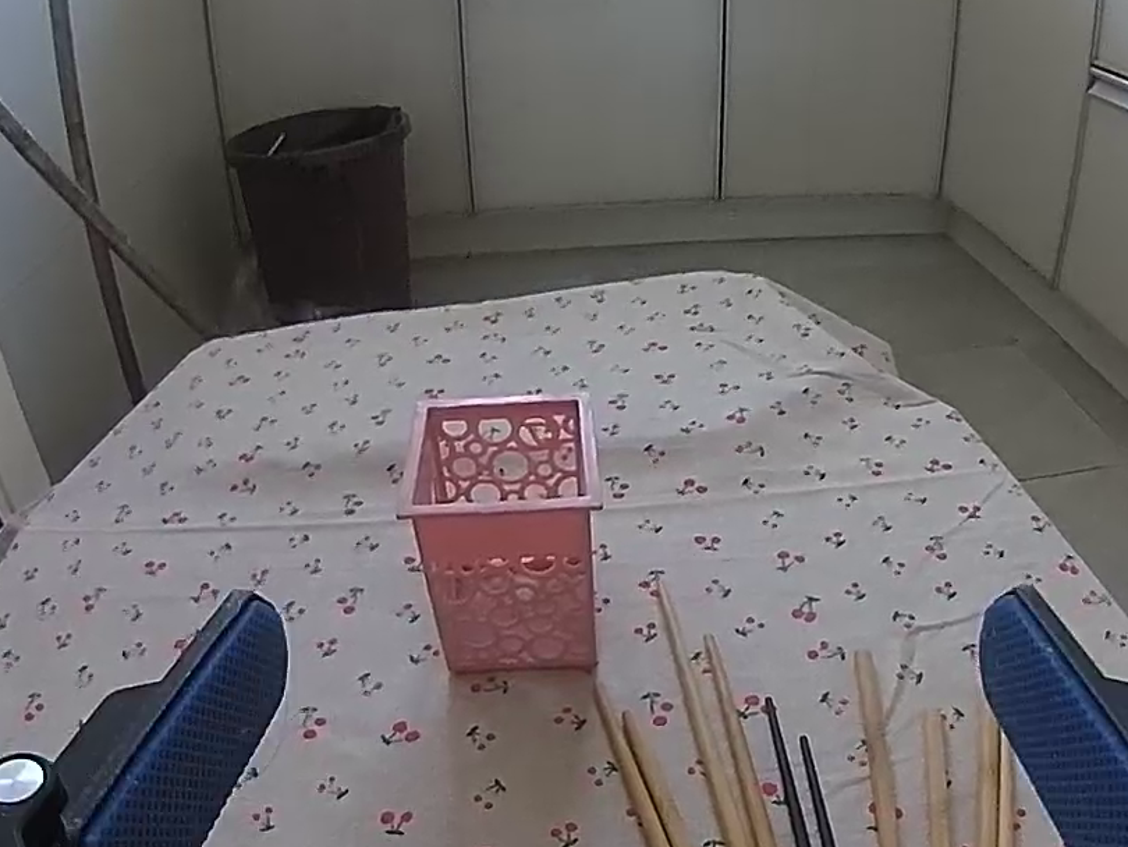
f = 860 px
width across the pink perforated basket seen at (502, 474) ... 0.07 metres
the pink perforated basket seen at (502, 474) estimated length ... 0.12 metres
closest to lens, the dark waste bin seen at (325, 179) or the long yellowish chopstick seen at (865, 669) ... The long yellowish chopstick
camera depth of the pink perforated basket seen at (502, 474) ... 0.39 metres
